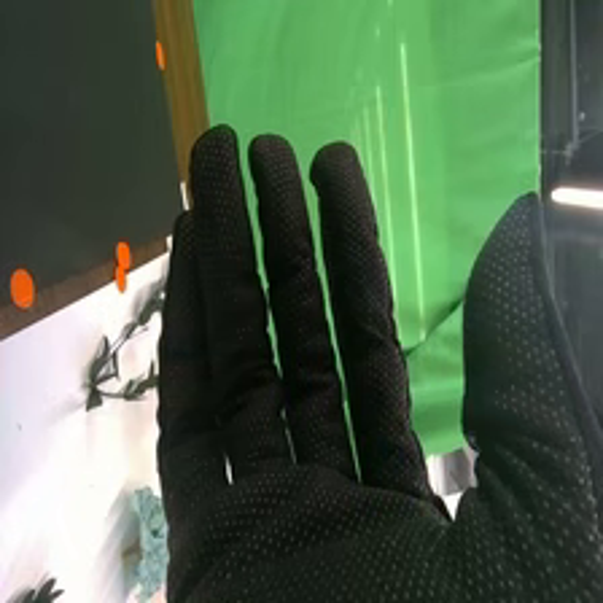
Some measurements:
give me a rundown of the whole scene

A black gripper shaped like a gloved hand, with small pale dots all over it, fills the front of the view. Behind it is a bright green sheet, with a dark panel with a brown edge and a few orange spots at the upper left. Leafy sprigs and a pale blue-green, flower-like clump are on the white area at the lower left.

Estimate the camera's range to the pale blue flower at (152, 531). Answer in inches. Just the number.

9.3

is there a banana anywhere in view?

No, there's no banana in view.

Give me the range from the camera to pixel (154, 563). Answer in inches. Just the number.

9.3

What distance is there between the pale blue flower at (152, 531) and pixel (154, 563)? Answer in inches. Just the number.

0.6

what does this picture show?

A black, dotted glove-like hand held open in front of a green backdrop, with a dark panel and some plant sprigs off to the left.

